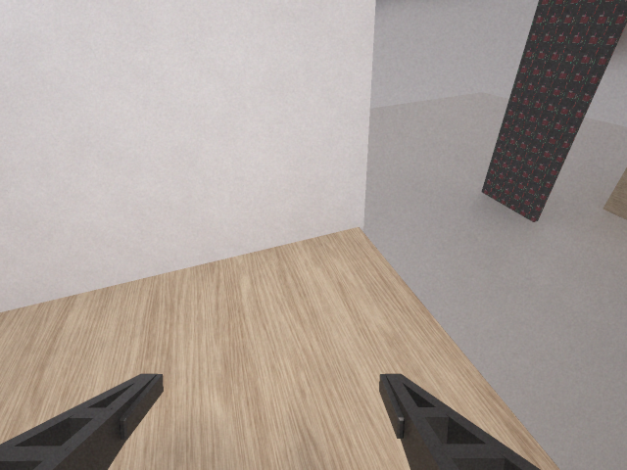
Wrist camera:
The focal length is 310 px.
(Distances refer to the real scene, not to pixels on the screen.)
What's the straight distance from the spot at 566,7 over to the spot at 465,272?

My estimate is 148.7 centimetres.

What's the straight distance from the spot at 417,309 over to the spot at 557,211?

My estimate is 231.0 centimetres.

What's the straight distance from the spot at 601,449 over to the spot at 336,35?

My estimate is 147.2 centimetres.

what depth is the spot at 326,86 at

48.4 centimetres or so.

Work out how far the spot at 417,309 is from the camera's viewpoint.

It's about 47.5 centimetres away.

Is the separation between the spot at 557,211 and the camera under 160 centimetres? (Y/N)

N

